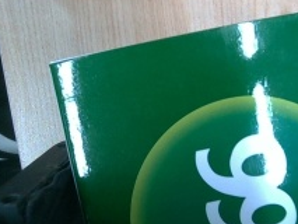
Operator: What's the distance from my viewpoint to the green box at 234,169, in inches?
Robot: The camera is 2.4 inches from the green box at 234,169.
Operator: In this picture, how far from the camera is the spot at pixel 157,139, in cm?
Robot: Maybe 6.5 centimeters.
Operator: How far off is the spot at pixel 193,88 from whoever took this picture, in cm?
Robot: That's 6.3 centimeters.
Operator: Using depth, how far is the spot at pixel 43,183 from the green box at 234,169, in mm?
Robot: About 41 millimeters.
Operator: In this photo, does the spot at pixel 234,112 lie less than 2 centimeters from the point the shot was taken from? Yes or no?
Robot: No
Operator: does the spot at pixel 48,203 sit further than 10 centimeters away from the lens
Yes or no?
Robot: No
